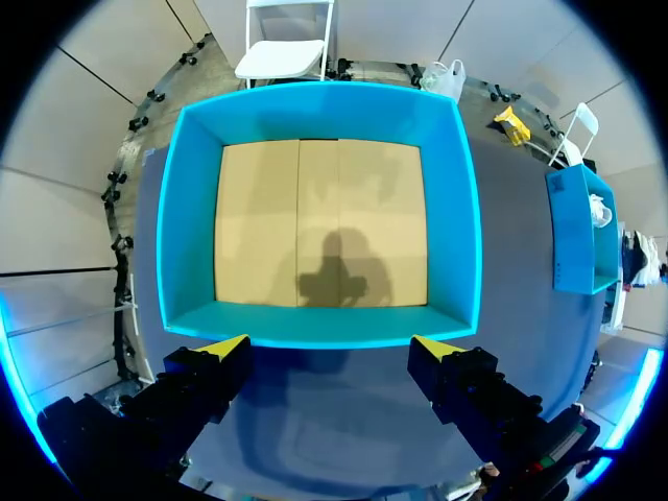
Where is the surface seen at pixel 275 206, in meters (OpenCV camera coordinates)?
(-0.091, -0.078, 0.338)

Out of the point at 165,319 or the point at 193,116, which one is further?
the point at 193,116

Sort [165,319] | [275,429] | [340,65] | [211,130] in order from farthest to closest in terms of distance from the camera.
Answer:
1. [340,65]
2. [275,429]
3. [211,130]
4. [165,319]

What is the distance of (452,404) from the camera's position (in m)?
0.055

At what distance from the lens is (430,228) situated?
12.89 inches

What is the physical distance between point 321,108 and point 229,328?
0.304 meters

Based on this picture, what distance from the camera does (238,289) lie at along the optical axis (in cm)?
33.8

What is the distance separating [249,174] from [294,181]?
0.263 ft

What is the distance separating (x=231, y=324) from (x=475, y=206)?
1.038 feet

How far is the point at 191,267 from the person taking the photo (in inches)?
10.70

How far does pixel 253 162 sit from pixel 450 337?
38.5 cm

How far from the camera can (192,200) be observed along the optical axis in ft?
0.878

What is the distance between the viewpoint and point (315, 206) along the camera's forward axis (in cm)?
33.9

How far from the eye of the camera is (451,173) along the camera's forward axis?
24.8cm

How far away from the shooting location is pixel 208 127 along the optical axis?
26.7cm

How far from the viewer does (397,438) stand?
1.123 ft

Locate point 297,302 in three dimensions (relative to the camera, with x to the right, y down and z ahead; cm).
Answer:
(-5.3, 7.3, 33.8)

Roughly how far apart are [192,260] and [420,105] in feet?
1.253

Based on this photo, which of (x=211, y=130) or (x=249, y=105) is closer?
(x=249, y=105)

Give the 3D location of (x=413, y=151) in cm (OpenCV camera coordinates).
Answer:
(14.3, -18.2, 33.9)

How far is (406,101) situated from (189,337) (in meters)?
0.529

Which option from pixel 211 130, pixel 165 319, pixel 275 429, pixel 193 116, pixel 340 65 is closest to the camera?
pixel 165 319

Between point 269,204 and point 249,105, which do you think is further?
point 269,204
